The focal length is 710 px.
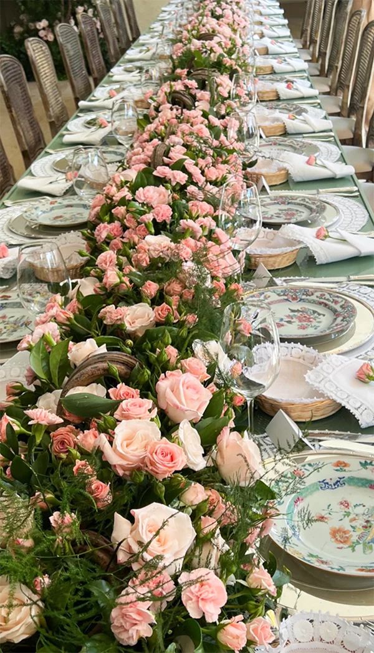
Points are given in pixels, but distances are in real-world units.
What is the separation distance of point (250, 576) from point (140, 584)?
131 millimetres

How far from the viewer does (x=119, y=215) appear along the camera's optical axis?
128 cm

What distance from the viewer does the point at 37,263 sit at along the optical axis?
118cm

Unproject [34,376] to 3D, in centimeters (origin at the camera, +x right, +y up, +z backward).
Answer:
(-19, -6, -88)

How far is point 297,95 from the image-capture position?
3.02 metres

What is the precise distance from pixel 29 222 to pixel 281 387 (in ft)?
3.37

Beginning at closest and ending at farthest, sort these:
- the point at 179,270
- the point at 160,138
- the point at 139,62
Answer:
1. the point at 179,270
2. the point at 160,138
3. the point at 139,62

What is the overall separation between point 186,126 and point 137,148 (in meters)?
0.13

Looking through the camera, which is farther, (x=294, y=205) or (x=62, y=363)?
(x=294, y=205)

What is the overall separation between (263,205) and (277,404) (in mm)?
945

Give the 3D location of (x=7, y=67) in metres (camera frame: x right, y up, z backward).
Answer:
(-0.78, 1.13, -3.10)

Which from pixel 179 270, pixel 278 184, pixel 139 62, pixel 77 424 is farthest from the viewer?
pixel 139 62

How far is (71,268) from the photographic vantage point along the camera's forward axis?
1.42 m

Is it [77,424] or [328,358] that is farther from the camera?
[328,358]

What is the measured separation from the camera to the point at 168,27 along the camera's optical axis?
124 inches

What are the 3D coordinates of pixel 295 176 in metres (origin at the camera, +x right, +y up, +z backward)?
(0.32, 0.45, -2.12)

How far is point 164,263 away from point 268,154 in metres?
1.30

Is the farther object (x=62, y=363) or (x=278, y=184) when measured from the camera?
(x=278, y=184)

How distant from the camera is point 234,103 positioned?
6.59 ft

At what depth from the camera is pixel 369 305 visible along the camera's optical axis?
1.36 metres

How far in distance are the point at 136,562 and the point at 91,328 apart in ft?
1.49

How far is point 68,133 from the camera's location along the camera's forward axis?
2.75 m

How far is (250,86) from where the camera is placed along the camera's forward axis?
2256 mm
